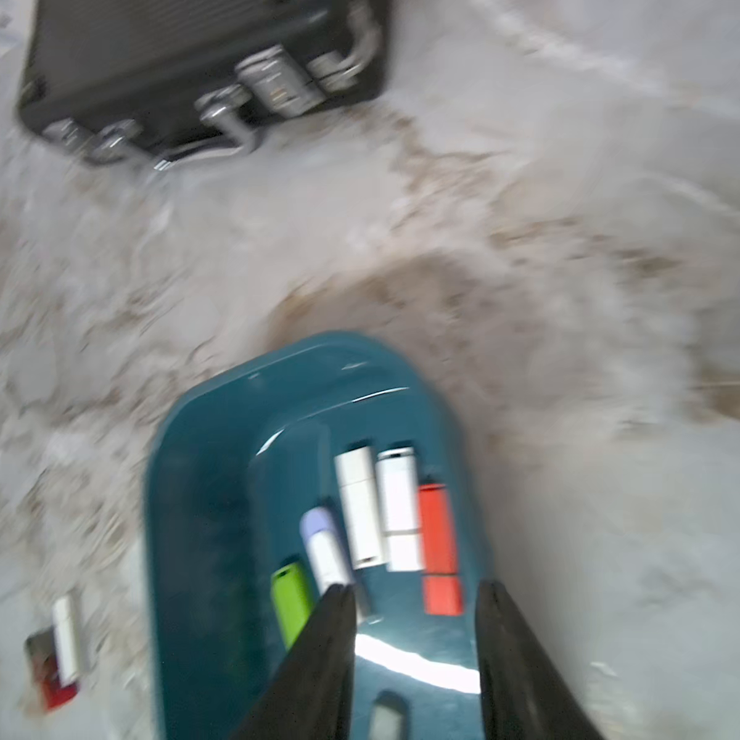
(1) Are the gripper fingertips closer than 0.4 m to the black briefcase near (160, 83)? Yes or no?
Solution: yes
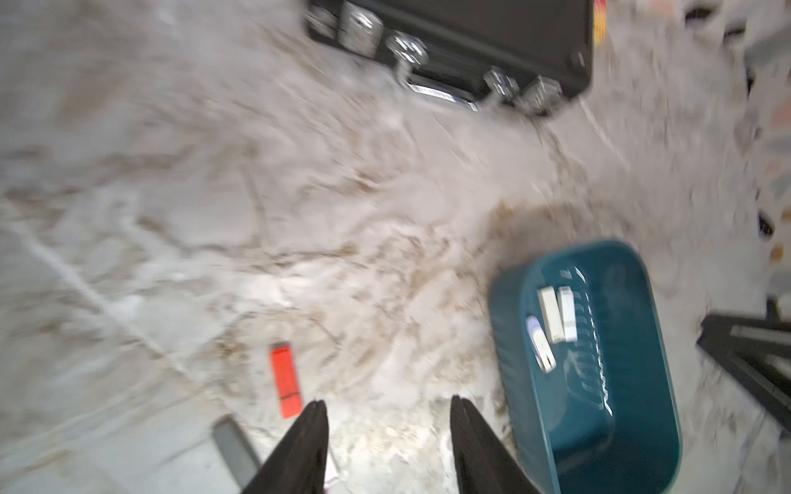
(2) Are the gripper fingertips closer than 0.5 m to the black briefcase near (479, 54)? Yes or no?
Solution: yes
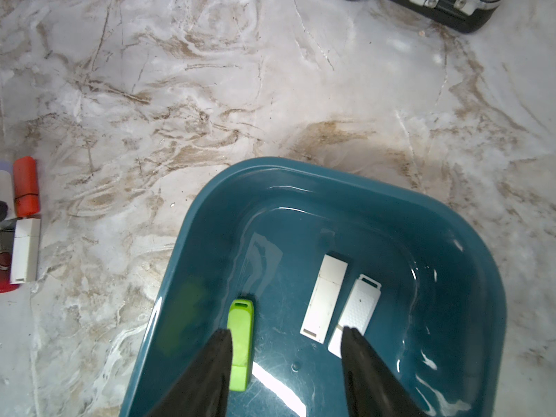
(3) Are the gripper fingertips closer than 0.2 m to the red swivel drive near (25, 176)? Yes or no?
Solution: no
